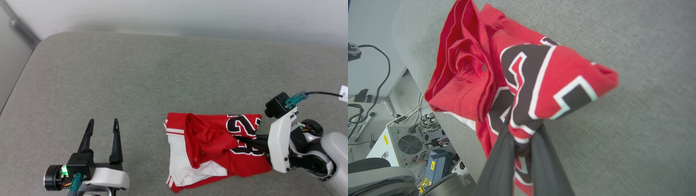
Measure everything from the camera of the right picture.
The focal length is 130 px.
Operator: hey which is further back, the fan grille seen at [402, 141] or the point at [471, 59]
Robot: For the fan grille seen at [402, 141] versus the point at [471, 59], the deeper object is the fan grille seen at [402, 141].
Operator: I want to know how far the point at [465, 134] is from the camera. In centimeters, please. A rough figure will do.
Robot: In this image, the depth of the point at [465, 134] is roughly 22cm.
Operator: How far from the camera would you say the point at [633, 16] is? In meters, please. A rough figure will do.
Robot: The point at [633, 16] is at a depth of 0.14m.
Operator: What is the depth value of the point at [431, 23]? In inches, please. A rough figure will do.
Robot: In camera coordinates, the point at [431, 23] has a depth of 11in.
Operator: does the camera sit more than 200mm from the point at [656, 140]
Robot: No
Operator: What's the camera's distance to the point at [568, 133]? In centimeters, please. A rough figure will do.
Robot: The point at [568, 133] has a depth from the camera of 15cm.
